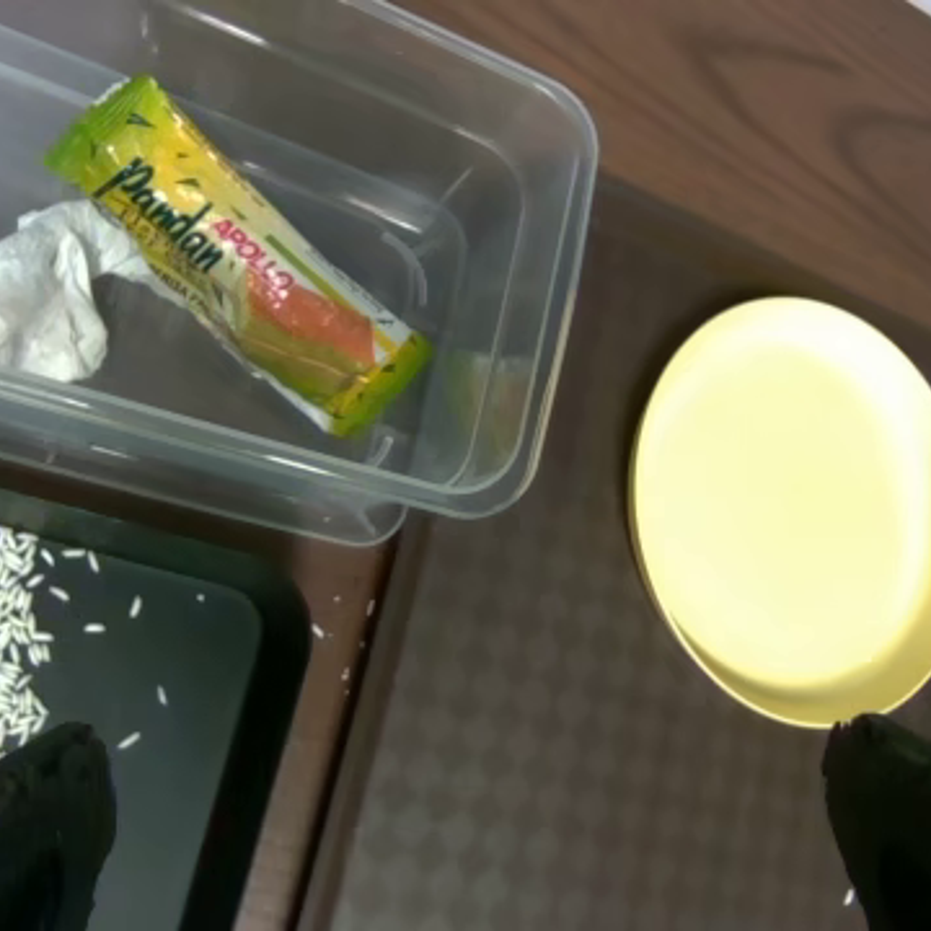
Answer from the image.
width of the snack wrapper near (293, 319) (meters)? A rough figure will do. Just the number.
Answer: 0.04
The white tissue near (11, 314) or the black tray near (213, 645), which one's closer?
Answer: white tissue
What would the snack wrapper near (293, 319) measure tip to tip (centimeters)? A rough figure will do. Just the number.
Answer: 13
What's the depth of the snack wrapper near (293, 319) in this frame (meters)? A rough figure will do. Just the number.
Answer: 0.30
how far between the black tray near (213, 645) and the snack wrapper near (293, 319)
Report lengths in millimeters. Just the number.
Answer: 116
